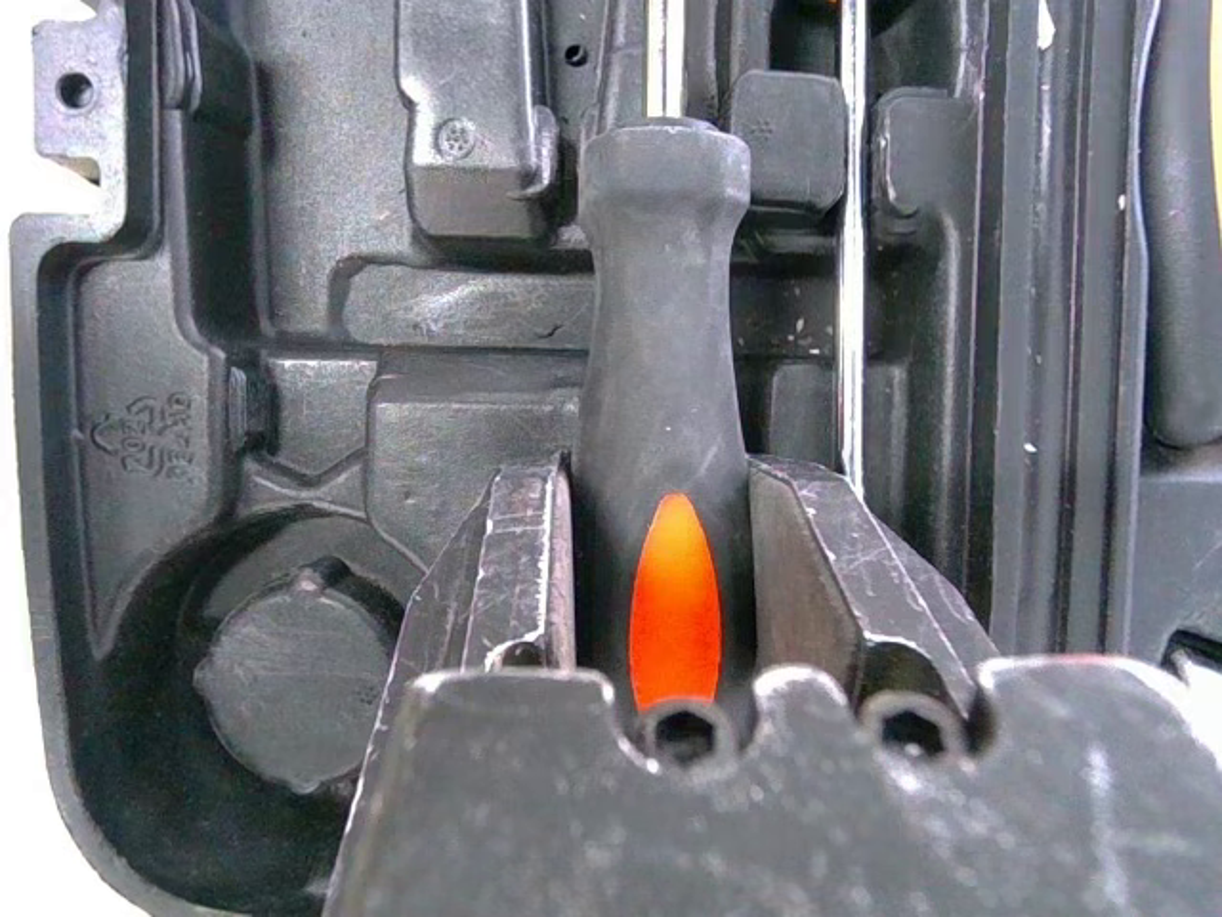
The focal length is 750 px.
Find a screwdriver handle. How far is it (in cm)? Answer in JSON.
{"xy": [663, 182], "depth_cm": 8.4}
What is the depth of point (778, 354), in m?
0.12
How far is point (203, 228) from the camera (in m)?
0.11
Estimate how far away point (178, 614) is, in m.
0.12
